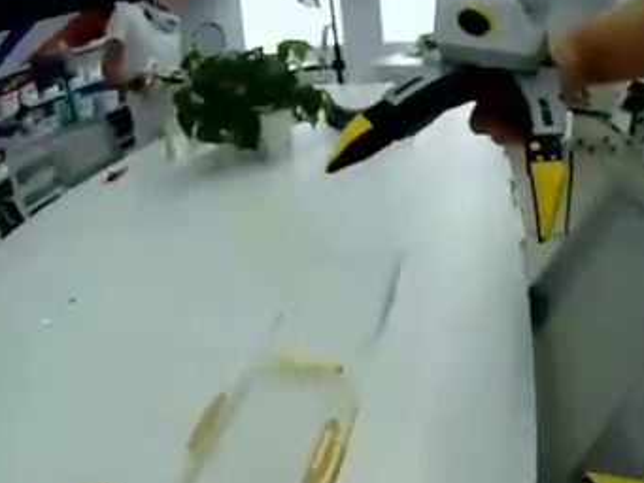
Looking from the camera, how much further away is the white table @ (76, 321) than the spot at pixel (552, 387)? Use inches.
6.1 inches.
Ranking the spot at pixel (495, 366) and the spot at pixel (329, 199) by distance from the camera, which comes out farther?
The spot at pixel (329, 199).
How far away from the viewer does the spot at pixel (384, 410) sit? Use inches.
11.7 inches.
Check whether the distance from the camera to the spot at pixel (297, 108) exceeds 18 inches.
Yes.
Can you tell how far the spot at pixel (59, 23) is from the camera? Use inches.
146.8 inches.
What is the depth value of the spot at pixel (491, 206)? Use inches.
23.5 inches.
